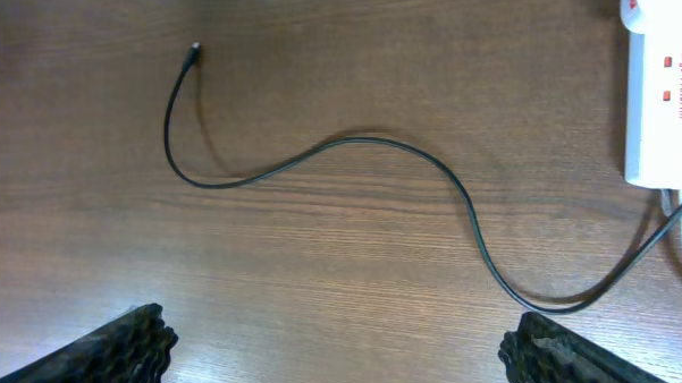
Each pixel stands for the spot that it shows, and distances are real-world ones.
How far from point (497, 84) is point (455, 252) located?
0.460ft

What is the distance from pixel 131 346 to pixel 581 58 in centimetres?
33.3

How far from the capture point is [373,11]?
32.5 centimetres

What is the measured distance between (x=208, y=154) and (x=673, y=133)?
1.235ft

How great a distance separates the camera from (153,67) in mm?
391

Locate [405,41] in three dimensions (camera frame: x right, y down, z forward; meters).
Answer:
(0.056, -0.130, 0.317)

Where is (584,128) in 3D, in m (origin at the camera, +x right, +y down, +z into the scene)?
(0.186, -0.048, 0.277)

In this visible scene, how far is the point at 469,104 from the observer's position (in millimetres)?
301

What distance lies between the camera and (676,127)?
0.240m

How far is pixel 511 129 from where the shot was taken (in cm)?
29.2

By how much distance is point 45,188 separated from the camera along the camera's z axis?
1.415 ft

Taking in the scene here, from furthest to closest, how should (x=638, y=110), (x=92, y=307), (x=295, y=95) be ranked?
1. (x=92, y=307)
2. (x=295, y=95)
3. (x=638, y=110)

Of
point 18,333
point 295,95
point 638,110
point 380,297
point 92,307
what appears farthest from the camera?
point 18,333

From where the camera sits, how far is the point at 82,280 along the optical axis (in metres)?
0.413

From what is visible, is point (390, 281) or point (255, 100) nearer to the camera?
point (390, 281)

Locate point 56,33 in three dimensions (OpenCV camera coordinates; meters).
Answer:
(-0.335, -0.186, 0.431)

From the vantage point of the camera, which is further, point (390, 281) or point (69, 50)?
point (69, 50)

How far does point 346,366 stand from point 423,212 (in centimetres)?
15.3

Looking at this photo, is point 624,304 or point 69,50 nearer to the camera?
point 624,304

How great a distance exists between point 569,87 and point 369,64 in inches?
6.32

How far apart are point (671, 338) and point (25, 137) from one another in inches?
26.20

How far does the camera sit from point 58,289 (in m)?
0.423

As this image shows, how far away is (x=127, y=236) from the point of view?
396 mm
